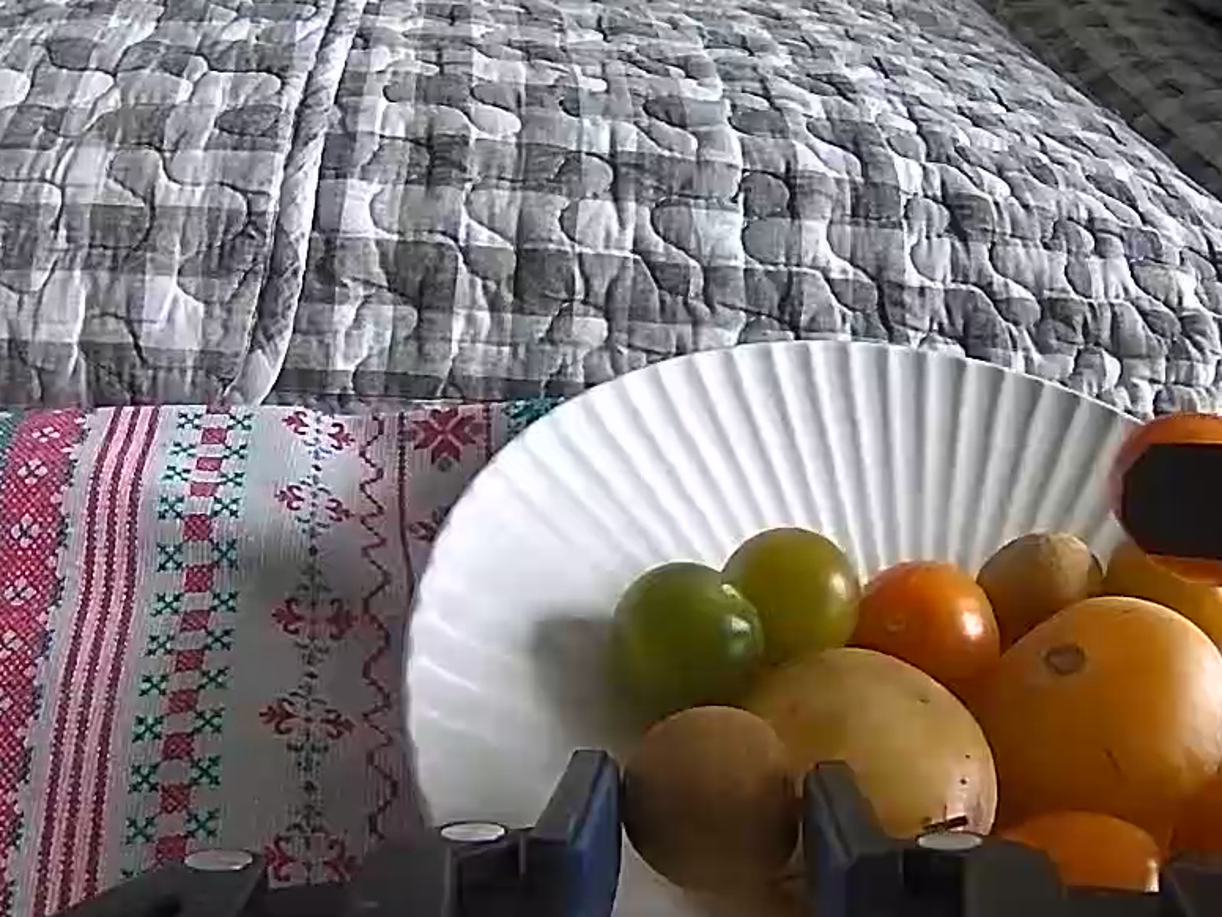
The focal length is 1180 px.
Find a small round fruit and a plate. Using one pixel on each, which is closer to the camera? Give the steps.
Small round fruit: pixel (704, 783), depth ≈ 14.6 cm
Plate: pixel (896, 449), depth ≈ 27.2 cm
Compare the depths: 14.6 < 27.2
Closer: small round fruit
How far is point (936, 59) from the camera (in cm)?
43.4
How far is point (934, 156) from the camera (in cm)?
34.4
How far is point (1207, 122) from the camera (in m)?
0.53
